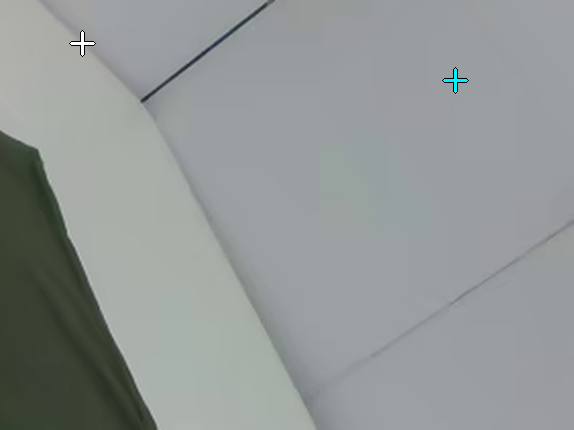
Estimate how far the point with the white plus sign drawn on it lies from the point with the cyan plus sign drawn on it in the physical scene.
34.3 centimetres.
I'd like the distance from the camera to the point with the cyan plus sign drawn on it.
112.7 centimetres.
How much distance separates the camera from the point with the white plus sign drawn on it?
116.9 centimetres.
